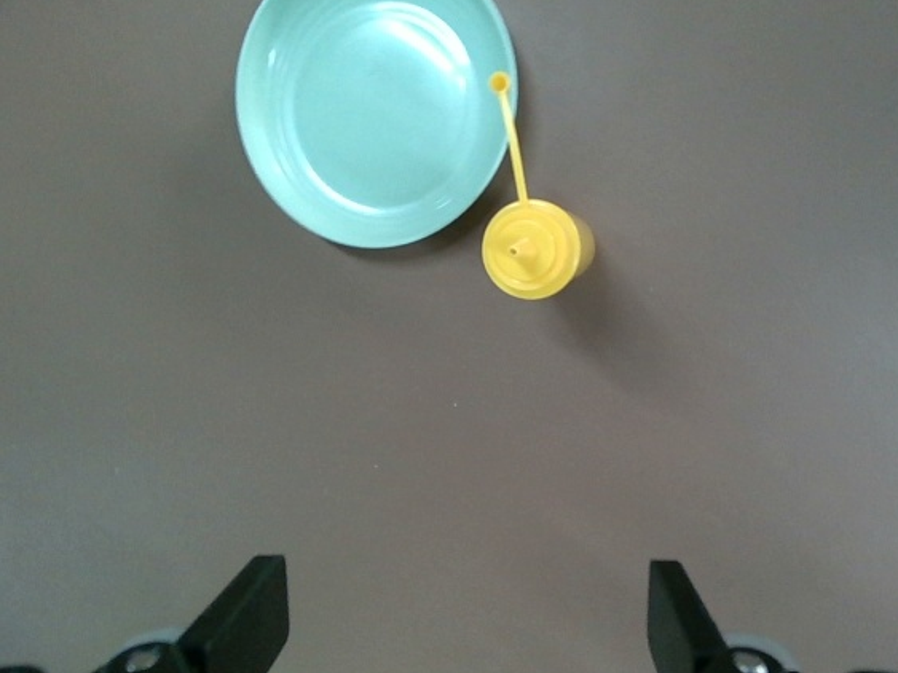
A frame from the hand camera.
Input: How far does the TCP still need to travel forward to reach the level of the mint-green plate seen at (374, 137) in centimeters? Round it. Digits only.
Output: 29
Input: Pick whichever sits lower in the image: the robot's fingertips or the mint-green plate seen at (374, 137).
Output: the robot's fingertips
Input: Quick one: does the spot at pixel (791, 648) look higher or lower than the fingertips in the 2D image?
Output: lower
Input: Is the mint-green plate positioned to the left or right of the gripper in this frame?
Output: left
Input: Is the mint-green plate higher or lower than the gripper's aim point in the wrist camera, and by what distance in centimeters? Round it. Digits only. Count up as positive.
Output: 18
